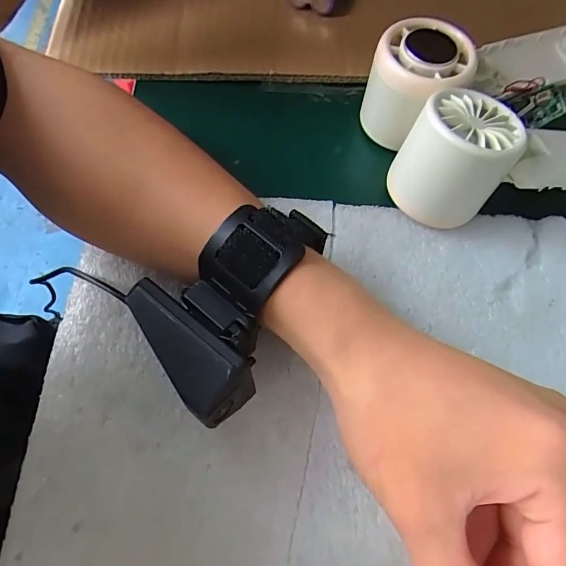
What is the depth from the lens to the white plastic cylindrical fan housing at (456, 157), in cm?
23.4
